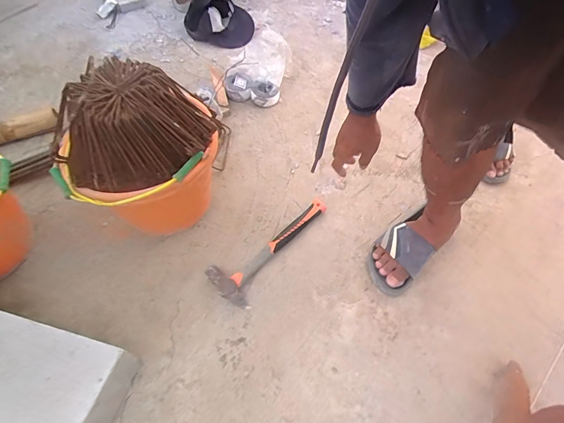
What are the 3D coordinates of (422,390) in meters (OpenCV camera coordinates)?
(0.273, 0.346, 0.648)

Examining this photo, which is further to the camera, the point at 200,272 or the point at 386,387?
the point at 200,272

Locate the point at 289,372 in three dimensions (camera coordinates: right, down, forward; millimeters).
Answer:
(16, 316, 667)

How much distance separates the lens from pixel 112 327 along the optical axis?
70.6 centimetres

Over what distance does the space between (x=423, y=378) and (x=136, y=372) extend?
0.556m

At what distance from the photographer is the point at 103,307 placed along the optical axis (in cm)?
74.0

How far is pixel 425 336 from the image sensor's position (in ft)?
2.295

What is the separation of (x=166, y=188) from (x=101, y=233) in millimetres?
332

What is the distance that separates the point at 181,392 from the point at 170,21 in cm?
132.2

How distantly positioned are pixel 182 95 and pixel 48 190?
605 mm

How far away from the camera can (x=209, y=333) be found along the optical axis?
707mm

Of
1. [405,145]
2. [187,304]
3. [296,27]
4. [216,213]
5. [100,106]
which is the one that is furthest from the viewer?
[296,27]

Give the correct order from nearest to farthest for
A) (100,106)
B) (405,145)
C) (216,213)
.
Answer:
(100,106) < (216,213) < (405,145)

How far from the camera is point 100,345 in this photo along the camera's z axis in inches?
23.85

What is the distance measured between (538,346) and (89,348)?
872 millimetres

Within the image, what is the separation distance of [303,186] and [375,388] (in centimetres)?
50.0

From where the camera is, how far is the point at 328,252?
0.808 metres

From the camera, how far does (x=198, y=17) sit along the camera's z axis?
127.3 cm

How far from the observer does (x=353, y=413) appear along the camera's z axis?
0.624 metres

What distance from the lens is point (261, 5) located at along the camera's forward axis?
1447mm

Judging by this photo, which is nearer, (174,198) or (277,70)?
(174,198)

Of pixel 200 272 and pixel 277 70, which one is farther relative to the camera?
pixel 277 70

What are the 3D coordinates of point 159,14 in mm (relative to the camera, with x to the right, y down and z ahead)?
(-485, -786, 1384)
